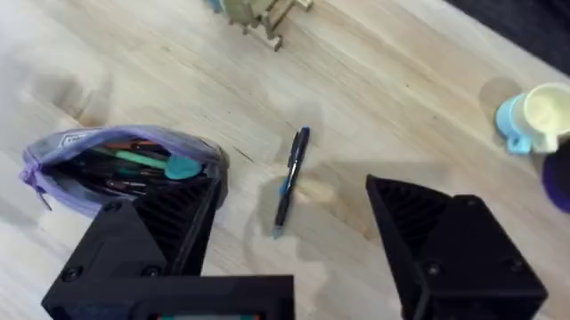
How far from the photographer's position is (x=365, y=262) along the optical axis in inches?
15.95

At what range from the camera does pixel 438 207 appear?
141 millimetres

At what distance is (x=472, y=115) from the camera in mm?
414

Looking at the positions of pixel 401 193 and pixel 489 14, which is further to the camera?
pixel 489 14

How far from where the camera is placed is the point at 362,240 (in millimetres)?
407

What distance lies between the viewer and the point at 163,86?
431 mm

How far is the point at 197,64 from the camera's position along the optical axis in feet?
1.416

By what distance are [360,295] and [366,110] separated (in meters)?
0.233

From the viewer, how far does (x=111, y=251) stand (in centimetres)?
11.8

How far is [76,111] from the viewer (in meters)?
0.433

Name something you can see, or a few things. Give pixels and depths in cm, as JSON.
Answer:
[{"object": "loose pen", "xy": [291, 178], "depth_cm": 40.9}, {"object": "bag", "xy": [125, 164], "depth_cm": 39.2}]

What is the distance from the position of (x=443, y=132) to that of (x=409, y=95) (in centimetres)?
6.5

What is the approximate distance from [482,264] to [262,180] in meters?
0.324

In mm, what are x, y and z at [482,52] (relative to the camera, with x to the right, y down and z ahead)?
(250, -133, 420)

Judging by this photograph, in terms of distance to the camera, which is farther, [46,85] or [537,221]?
[46,85]

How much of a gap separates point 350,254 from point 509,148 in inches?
9.11

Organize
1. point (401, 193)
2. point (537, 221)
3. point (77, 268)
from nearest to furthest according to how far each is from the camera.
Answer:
point (77, 268) → point (401, 193) → point (537, 221)

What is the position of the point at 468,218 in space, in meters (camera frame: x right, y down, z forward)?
(0.072, 0.025, 0.131)
